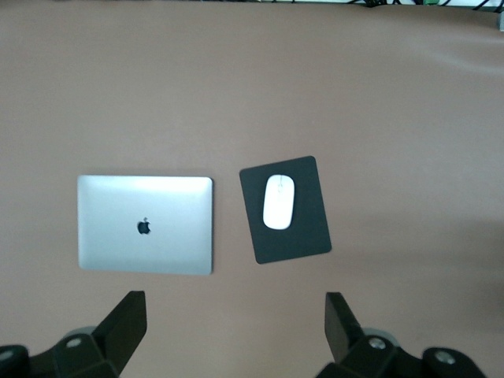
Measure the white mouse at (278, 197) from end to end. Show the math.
Physical size ~ 11.2 cm
Edge pixels: (276, 229), (281, 175)
Size in the image = sqrt((281 - 276)**2 + (229 - 175)**2) = 54 px
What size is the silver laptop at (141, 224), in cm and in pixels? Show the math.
Physical size ~ 30.3 cm
Edge pixels: (78, 223), (211, 226)
Size in the image = sqrt((211 - 78)**2 + (226 - 223)**2) = 133 px
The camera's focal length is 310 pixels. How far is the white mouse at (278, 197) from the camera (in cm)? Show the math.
Depth = focal length * physical size / size in the image = 310 * 11.2 / 54 = 64.3 cm
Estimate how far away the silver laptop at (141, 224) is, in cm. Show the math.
Depth = focal length * physical size / size in the image = 310 * 30.3 / 133 = 70.6 cm
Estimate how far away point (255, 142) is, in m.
0.648
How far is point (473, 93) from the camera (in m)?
0.613
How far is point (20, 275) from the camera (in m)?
0.698
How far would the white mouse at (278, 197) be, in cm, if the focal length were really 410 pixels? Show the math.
Depth = focal length * physical size / size in the image = 410 * 11.2 / 54 = 85.0 cm
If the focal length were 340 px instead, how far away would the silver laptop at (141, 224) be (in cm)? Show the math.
Depth = focal length * physical size / size in the image = 340 * 30.3 / 133 = 77.5 cm
